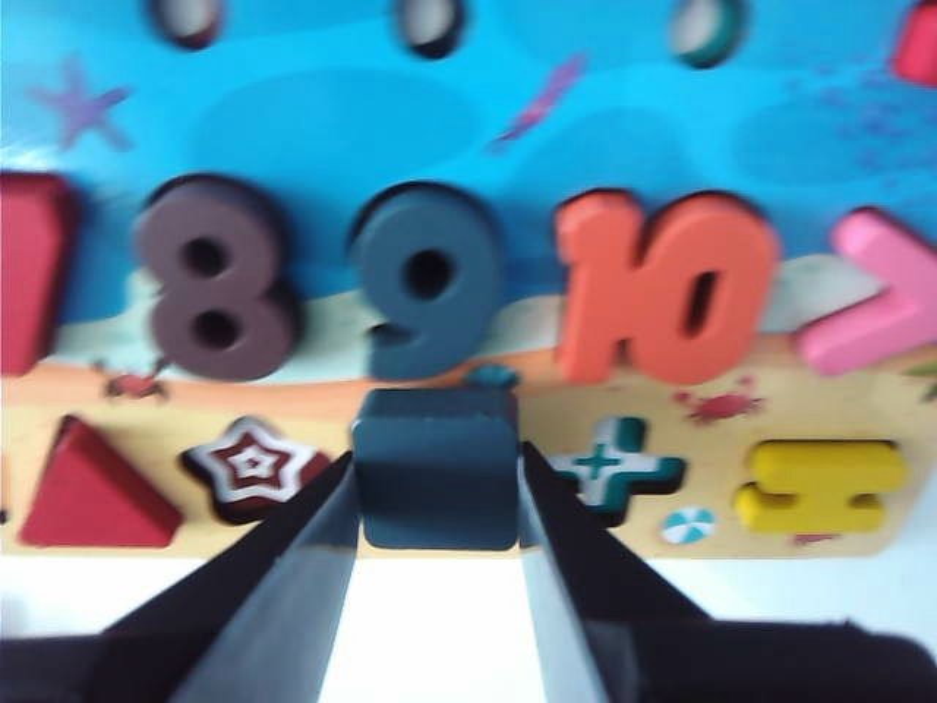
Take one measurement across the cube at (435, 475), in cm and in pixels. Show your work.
True size ≈ 3.3 cm
Edges: (435, 388), (435, 548)
Size in pixels = 548 - 388 = 160 px
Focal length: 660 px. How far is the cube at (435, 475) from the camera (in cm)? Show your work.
Distance = focal length * true size / size in pixels = 660 * 3.3 / 160 = 13.6 cm
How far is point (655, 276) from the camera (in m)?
0.122
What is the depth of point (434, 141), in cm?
11.5
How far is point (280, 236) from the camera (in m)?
0.120
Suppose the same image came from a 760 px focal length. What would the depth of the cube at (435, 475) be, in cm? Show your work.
Distance = focal length * true size / size in pixels = 760 * 3.3 / 160 = 15.7 cm
